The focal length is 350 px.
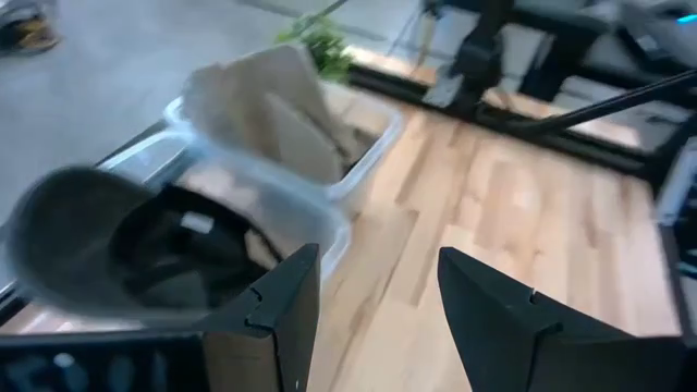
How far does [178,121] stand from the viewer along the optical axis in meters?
0.44

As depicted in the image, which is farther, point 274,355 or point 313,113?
point 313,113

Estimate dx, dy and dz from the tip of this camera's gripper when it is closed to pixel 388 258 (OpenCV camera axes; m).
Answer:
(0.044, 0.069, 0.412)

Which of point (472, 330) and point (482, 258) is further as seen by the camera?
point (482, 258)

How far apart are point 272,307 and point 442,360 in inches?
16.55

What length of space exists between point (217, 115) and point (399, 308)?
12.91 inches

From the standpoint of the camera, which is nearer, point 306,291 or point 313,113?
point 306,291

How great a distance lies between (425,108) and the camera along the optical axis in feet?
2.69

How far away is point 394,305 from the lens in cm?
46.9

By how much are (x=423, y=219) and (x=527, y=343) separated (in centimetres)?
52.9

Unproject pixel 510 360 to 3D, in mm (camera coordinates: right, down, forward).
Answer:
(31, 32, 69)

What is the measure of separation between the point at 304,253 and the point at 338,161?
31.8 centimetres

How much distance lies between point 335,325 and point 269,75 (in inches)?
12.77

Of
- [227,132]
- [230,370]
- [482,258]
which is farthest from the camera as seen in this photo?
[482,258]

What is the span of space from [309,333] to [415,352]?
38.2cm

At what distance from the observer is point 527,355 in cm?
6.4

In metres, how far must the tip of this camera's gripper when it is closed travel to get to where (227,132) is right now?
0.34

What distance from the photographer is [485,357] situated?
0.08 metres

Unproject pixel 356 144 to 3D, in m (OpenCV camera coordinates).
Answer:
(0.008, -0.078, 0.503)

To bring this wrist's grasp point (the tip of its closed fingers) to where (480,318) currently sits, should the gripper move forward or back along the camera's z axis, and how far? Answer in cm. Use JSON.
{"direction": "back", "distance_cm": 3.0}

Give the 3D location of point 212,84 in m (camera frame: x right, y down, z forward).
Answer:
(-0.151, -0.125, 0.383)

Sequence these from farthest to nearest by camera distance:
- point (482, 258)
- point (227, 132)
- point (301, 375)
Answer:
point (482, 258) → point (227, 132) → point (301, 375)

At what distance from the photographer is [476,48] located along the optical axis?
66.8cm

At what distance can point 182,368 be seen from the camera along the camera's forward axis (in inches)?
1.41

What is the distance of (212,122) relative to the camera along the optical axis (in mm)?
396

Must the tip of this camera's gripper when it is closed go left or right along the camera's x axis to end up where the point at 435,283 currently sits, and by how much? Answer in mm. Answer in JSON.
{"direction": "right", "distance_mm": 109}

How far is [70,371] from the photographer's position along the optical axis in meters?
0.04
